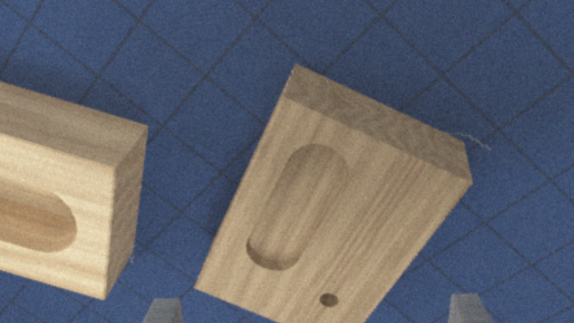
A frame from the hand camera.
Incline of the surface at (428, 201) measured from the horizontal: 0°
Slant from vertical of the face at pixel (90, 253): 90°
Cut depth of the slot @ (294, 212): 0.004 metres
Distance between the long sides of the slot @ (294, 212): 0.015 metres
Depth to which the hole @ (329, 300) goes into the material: 0.003 metres
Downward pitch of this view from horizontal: 56°
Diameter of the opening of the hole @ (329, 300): 0.005 metres
